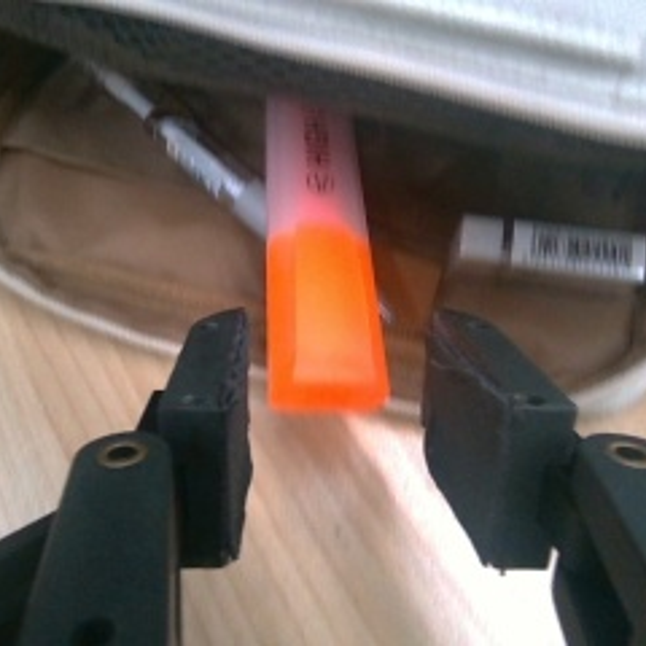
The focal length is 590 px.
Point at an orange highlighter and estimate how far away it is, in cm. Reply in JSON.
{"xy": [324, 270], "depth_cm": 11.8}
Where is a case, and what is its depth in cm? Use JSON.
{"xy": [52, 189], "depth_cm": 17.8}
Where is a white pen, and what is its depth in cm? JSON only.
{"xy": [181, 141], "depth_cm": 17.1}
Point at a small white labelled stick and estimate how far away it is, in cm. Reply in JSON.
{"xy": [555, 248], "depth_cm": 14.3}
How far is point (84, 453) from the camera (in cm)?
6.9
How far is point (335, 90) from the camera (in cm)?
11.5
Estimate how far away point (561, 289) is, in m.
0.15
